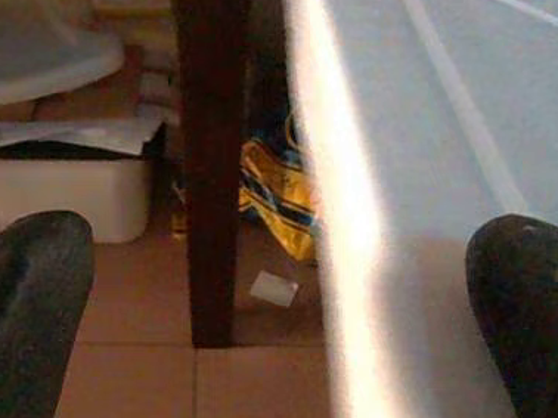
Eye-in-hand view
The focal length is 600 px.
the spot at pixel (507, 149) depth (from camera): 14.3 cm
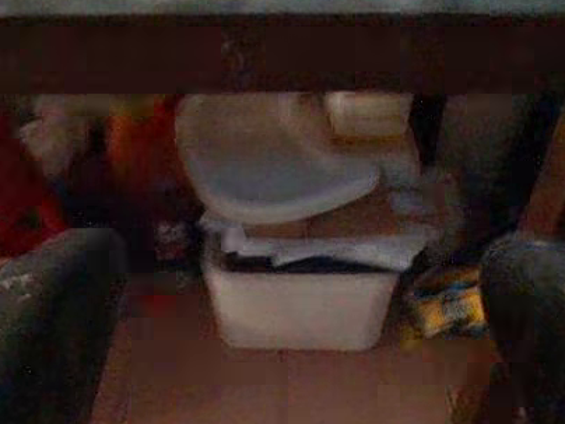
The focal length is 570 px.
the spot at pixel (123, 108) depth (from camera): 96.4 cm
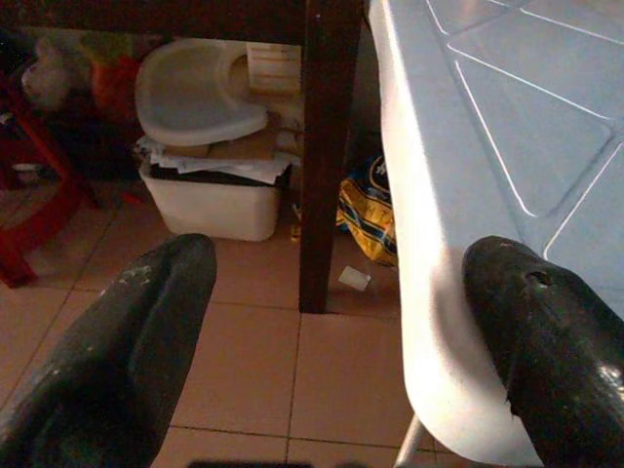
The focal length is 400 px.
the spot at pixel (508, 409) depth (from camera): 9.4 cm
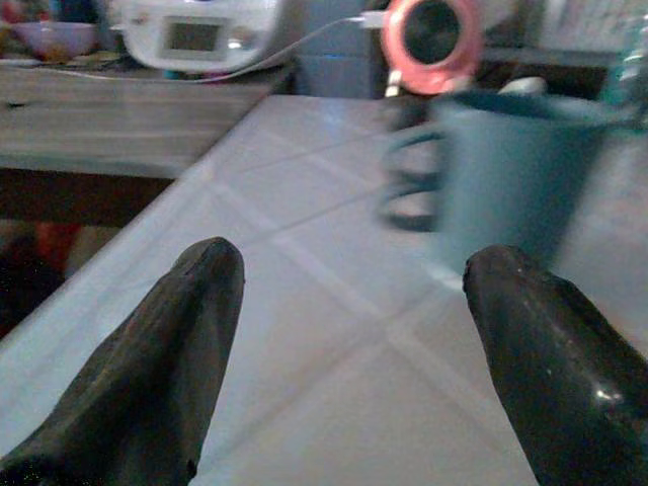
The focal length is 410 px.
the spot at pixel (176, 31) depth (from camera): 68.2 cm
